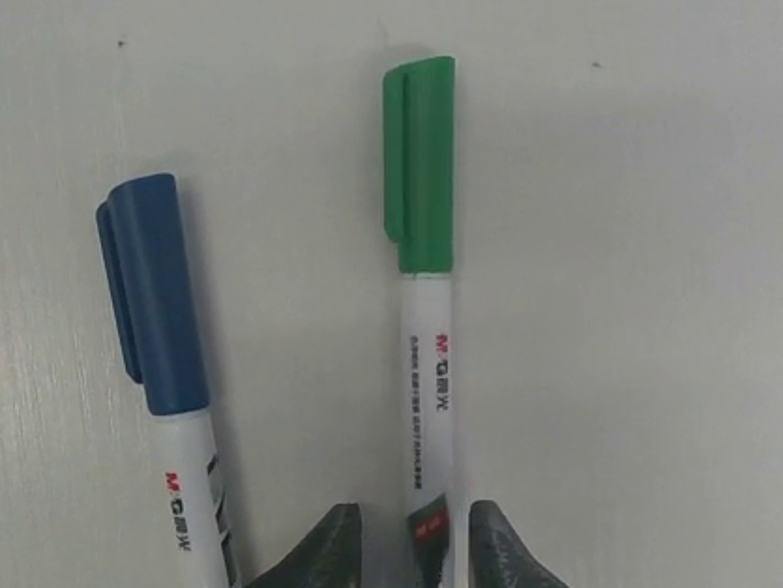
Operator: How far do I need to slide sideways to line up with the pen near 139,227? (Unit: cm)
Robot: 4.6 cm to the left.
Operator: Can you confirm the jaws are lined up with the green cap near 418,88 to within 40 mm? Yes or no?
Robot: No.
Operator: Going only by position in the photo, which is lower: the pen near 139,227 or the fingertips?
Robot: In the photo, the fingertips appear lower than the pen near 139,227.
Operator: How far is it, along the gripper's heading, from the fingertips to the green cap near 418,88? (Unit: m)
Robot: Around 0.053 m to go.
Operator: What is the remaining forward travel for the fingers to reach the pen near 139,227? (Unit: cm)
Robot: 2.3 cm along the approach axis.
